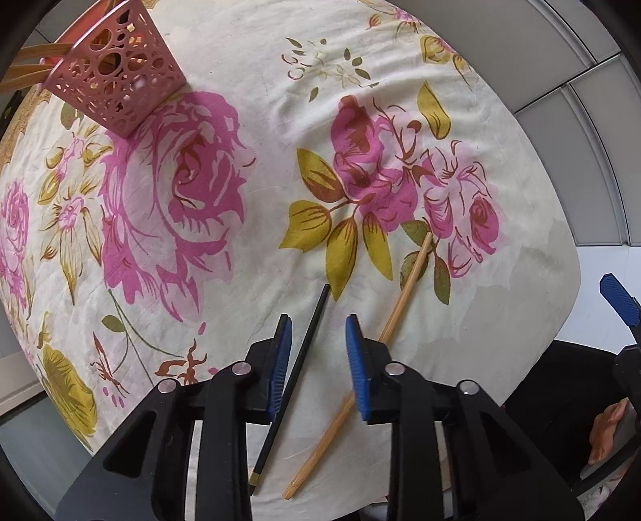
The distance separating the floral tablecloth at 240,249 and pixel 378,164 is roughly 9.8 centimetres.
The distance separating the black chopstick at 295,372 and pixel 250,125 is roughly 15.9 centimetres.
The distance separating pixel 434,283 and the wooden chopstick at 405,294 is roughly 2.3 centimetres.
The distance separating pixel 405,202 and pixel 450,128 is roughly 7.5 centimetres.
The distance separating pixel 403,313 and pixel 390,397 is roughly 8.2 centimetres.
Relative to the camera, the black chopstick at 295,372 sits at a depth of 14.1 centimetres.
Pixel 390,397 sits 7.0 centimetres from the camera.
